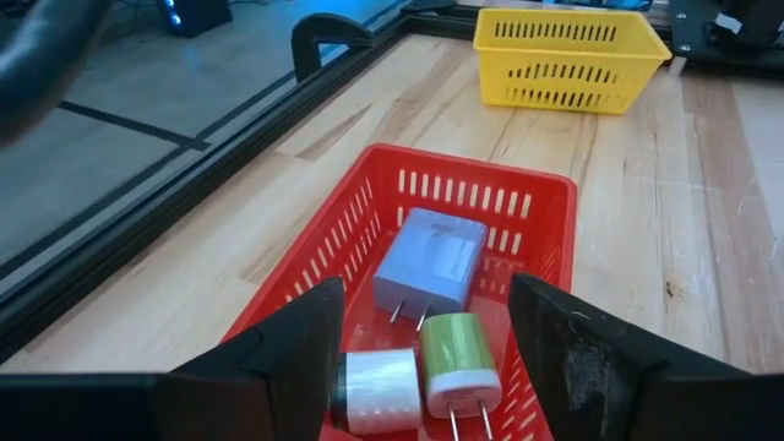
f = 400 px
lateral correction for the orange basket at (x=521, y=201) ... right
the orange basket at (x=521, y=201) distance along gripper axis (inches) ... 4
